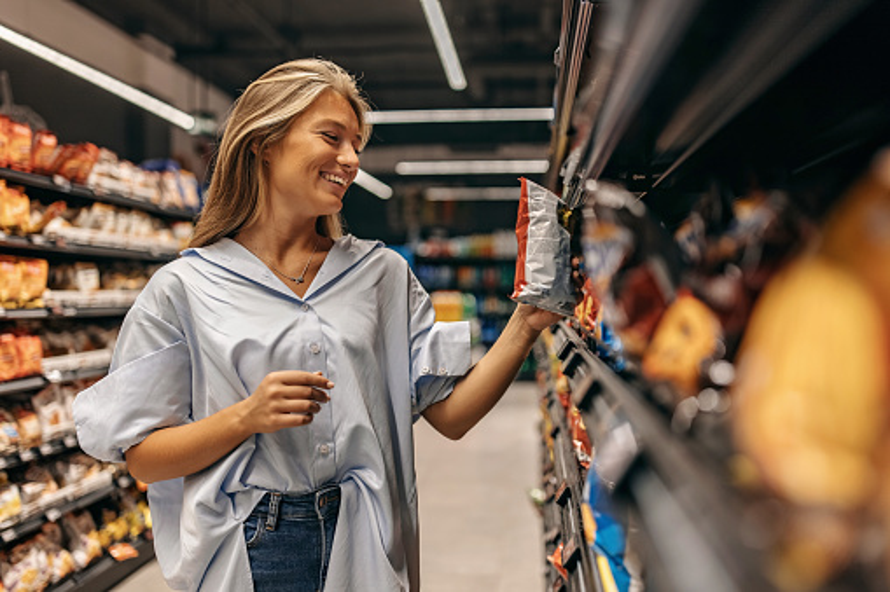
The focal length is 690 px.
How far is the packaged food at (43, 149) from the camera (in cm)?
347.2
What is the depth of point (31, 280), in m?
3.38
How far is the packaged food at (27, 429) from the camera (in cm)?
330.9
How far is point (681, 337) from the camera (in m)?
0.66
